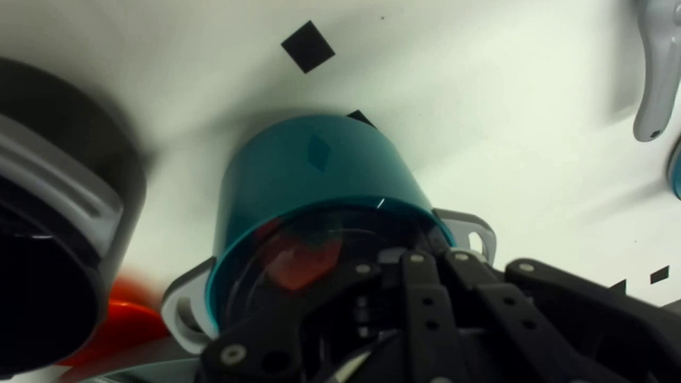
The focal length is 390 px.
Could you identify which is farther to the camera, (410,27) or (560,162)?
(560,162)

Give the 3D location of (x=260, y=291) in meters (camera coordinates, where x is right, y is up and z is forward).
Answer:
(-0.032, -0.039, 0.155)

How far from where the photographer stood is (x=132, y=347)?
28.0 centimetres

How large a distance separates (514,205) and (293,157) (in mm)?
188

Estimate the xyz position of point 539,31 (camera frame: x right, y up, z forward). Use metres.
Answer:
(0.103, 0.084, 0.203)

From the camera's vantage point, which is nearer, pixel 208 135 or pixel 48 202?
pixel 48 202

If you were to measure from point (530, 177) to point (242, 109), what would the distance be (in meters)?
0.198

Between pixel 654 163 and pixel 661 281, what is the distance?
187mm

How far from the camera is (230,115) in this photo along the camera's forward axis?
0.201 meters

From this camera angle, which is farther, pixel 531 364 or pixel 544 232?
pixel 544 232

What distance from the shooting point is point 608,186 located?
0.293 m

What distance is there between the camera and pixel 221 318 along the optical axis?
0.548 feet

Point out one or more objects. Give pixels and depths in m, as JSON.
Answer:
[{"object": "blue pot", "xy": [324, 159], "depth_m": 0.169}]

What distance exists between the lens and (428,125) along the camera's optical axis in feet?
0.748

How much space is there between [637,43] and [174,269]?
0.313 metres

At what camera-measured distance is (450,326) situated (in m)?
0.089

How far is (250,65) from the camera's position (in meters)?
0.187

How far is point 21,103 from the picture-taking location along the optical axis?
0.135 m
